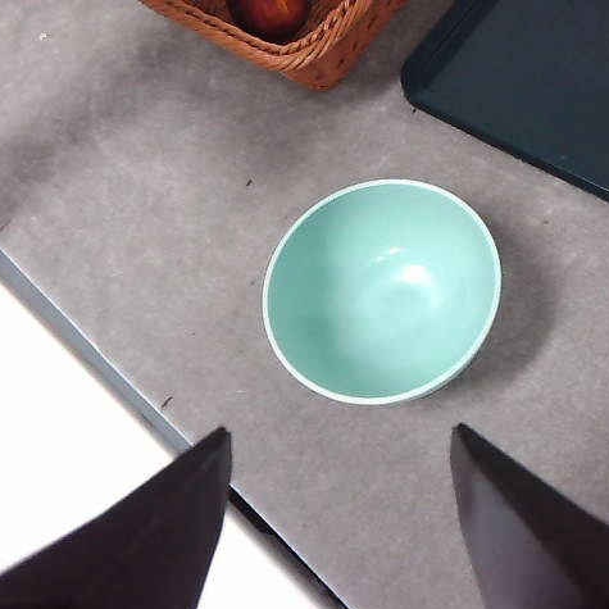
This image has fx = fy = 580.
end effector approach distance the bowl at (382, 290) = 21.3 cm.
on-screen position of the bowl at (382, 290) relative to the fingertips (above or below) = Above.
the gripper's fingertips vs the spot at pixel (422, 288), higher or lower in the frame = Lower.
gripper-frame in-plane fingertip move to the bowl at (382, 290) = 2.5 cm right and 4.1 cm down.
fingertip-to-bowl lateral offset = 2.5 cm right.
